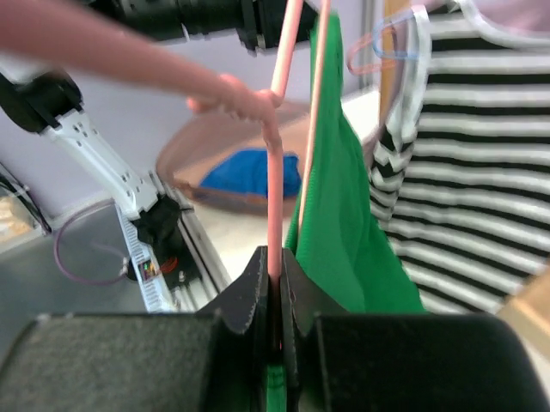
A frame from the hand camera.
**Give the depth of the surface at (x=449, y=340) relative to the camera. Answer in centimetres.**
3.2 centimetres.

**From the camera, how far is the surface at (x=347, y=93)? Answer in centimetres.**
111.6 centimetres.

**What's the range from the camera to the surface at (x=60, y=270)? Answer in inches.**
28.7 inches.

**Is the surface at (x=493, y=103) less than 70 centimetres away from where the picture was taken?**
Yes.

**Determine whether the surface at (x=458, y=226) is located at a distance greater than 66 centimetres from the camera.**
No.

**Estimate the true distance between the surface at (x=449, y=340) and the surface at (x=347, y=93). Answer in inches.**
46.2 inches.

